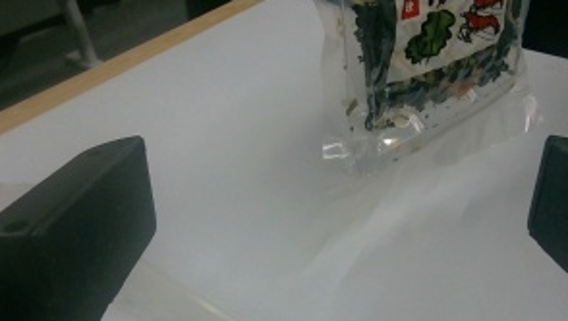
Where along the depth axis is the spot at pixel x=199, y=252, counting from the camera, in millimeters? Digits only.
286
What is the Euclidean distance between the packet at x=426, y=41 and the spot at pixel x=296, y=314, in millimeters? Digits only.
178
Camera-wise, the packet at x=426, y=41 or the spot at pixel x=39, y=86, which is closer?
packet at x=426, y=41
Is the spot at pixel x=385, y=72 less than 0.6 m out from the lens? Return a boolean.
True
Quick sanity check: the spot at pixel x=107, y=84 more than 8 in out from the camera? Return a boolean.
True
